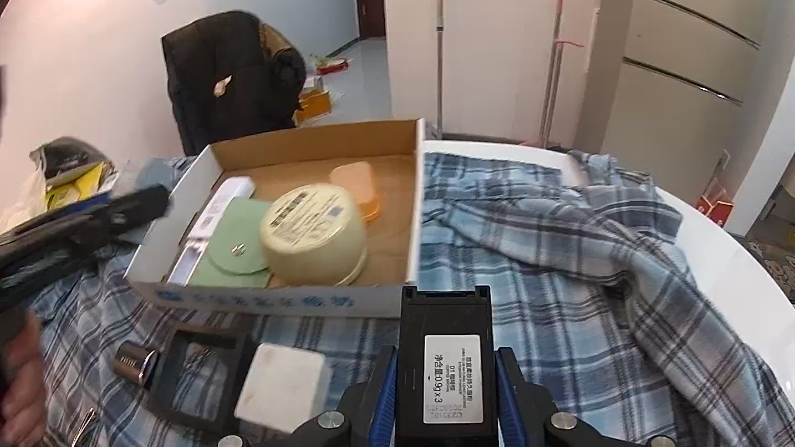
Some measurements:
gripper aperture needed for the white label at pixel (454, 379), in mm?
19 millimetres.
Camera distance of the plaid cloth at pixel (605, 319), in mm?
210 millimetres.
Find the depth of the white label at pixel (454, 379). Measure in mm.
107 millimetres.
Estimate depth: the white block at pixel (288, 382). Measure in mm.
164 millimetres.
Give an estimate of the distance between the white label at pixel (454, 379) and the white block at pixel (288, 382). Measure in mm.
108 millimetres.
